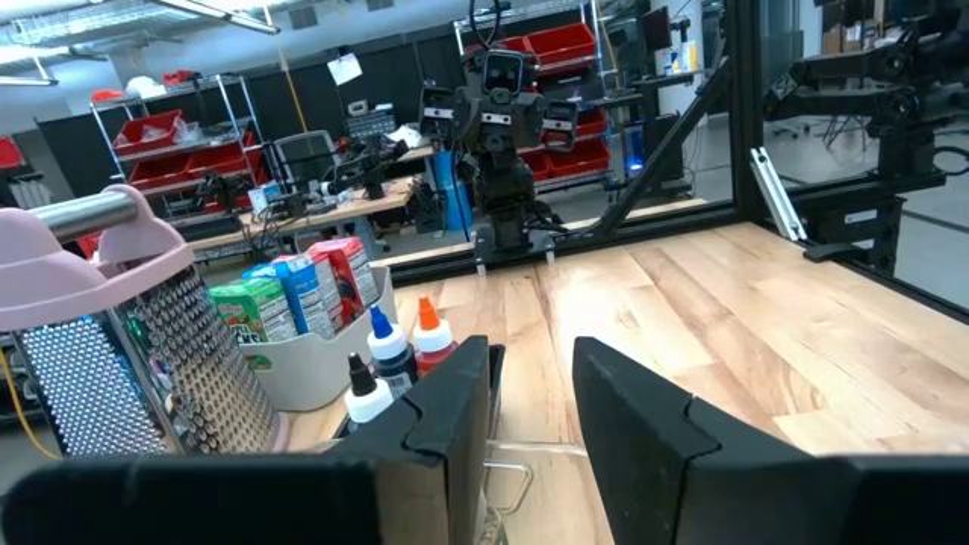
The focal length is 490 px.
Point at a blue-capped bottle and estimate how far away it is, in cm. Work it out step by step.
Position in the image: (391, 350)
Edge pixels: (374, 358), (406, 338)
Apparent size = √((406 − 374)² + (358 − 338)²) = 38 px
Actual size ≈ 2.8 cm
Depth = focal length × actual size / apparent size = 490 × 2.8 / 38 = 36.1 cm
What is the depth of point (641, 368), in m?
0.086
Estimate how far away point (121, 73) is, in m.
4.519
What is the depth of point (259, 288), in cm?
47.2
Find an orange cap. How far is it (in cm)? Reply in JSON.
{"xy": [429, 315], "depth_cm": 36.4}
